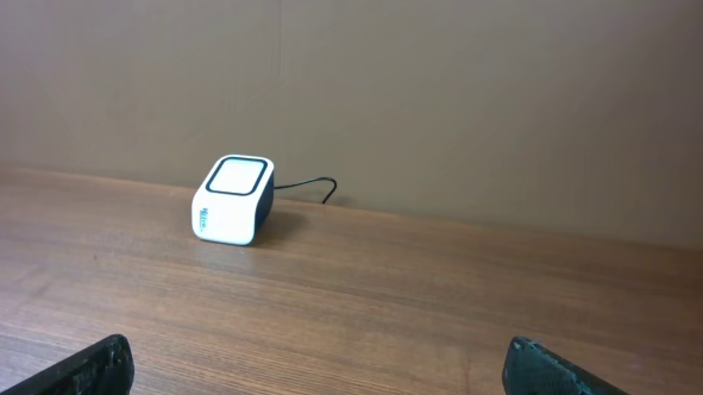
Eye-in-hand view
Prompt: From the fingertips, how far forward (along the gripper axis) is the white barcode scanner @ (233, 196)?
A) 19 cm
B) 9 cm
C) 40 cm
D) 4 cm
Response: C

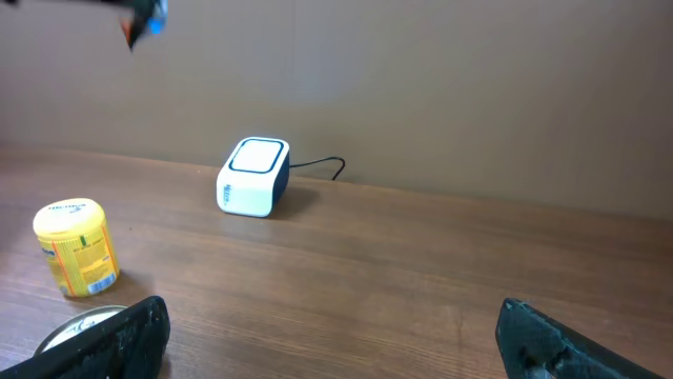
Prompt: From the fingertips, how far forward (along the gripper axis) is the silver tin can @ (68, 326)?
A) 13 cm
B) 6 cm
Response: A

